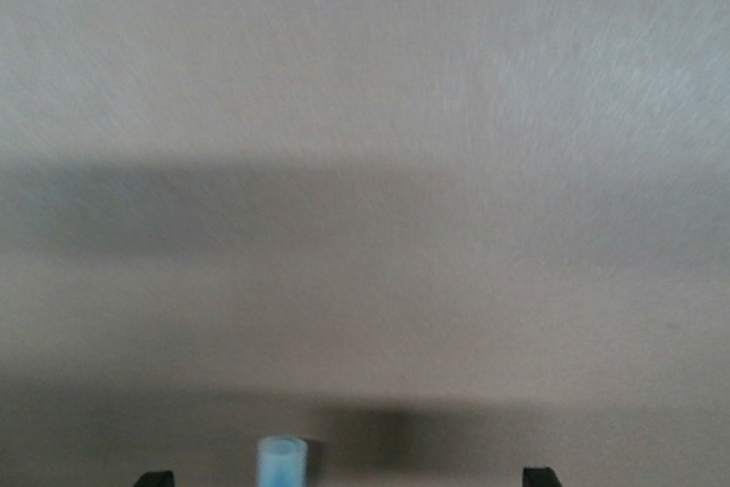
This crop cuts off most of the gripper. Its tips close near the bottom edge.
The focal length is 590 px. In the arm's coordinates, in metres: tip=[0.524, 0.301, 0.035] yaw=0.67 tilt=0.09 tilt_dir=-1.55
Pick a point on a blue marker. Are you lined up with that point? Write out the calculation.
Blue marker: at (283, 454)
Spot straight below the gripper: (361, 427)
Error right in the picture: about -0.026 m
Error up in the picture: about -0.009 m
Picture right, in the arm's axes = (cos(yaw), sin(yaw)) = (cos(0.67), sin(0.67)) = (0.784, 0.621)
Picture up, in the arm's axes = (-sin(yaw), cos(yaw)) = (-0.621, 0.784)
Move = error right * picture right + error up * picture up = -0.026 * (0.784, 0.621) + (-0.009) * (-0.621, 0.784) = (-0.015, -0.023) m
Goal = tip + move = (0.524, 0.301) + (-0.015, -0.023) = (0.509, 0.278) m
Length of the move = sqrt((-0.015)^2 + (-0.023)^2) = 0.027 m
Lined up (within 0.02 m)? 0.027 >= 0.02, so no
